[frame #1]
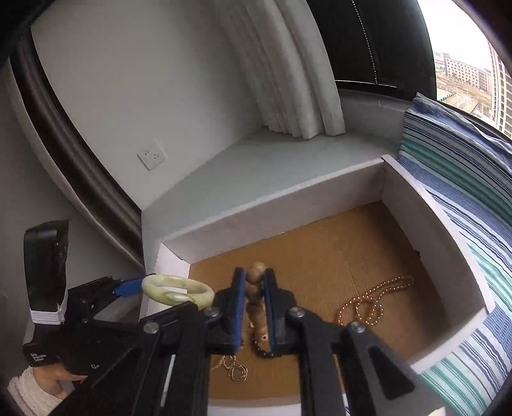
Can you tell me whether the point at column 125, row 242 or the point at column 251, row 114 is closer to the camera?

The point at column 125, row 242

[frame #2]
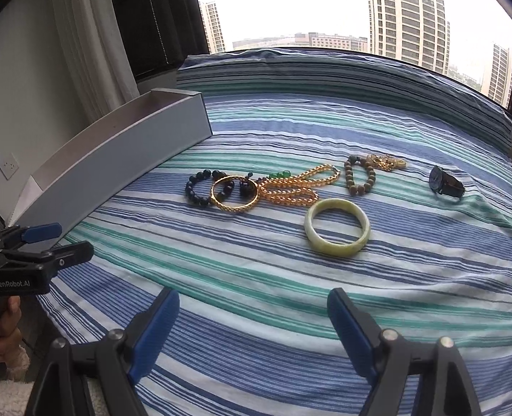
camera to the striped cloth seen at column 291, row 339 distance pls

16.8 cm

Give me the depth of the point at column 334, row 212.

26.5 cm

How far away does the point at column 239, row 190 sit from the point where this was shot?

31.3 cm

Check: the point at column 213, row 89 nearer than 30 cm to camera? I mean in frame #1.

No

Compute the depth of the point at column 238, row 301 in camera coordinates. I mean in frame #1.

9.1 cm

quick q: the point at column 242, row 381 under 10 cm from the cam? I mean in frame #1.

No

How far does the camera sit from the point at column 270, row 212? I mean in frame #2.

27.8 cm

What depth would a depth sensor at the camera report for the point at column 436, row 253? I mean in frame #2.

19.7 cm

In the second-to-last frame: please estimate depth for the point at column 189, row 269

43.0 cm

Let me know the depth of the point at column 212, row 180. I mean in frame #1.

67.0 cm

